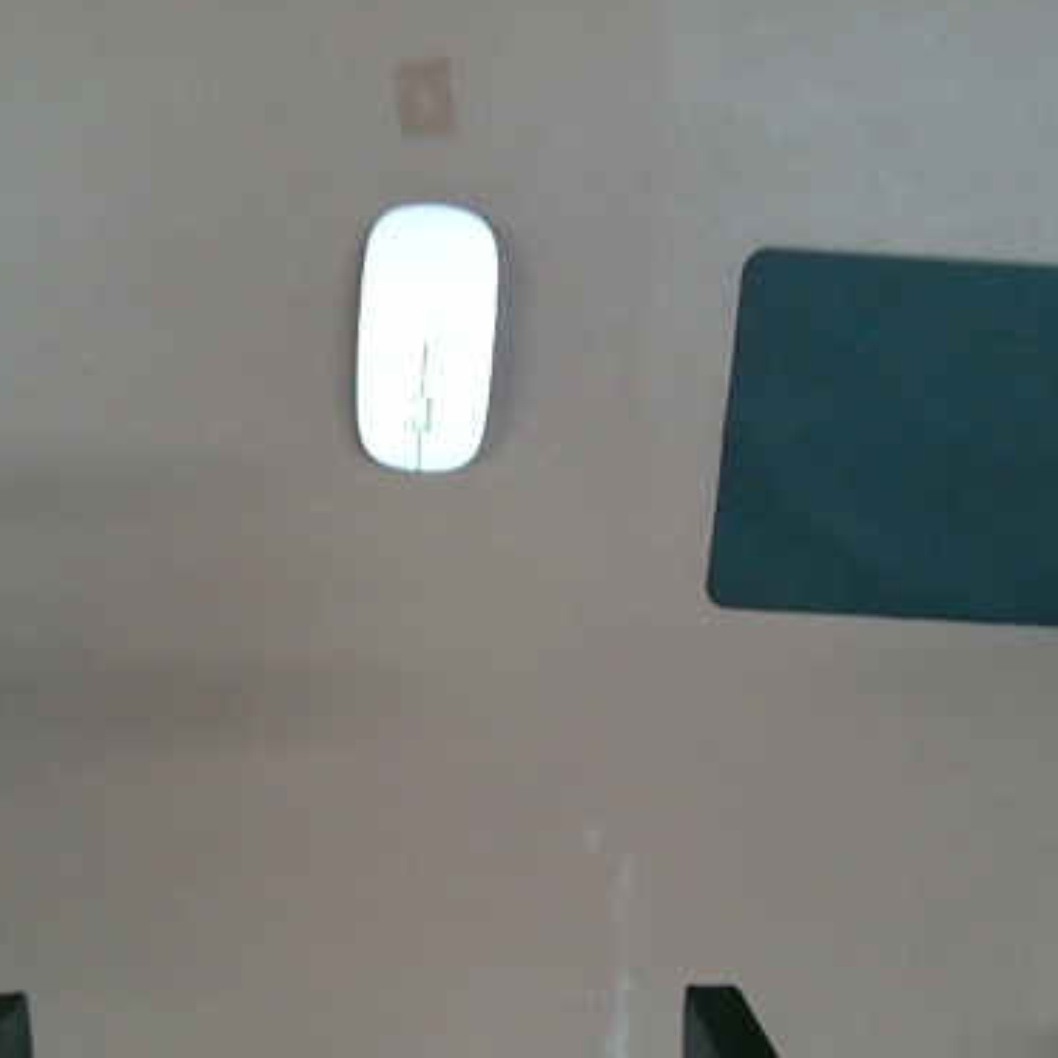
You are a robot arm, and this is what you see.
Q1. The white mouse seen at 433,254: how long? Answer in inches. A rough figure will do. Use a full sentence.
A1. Measured along its longest side, the white mouse seen at 433,254 is about 4 inches.

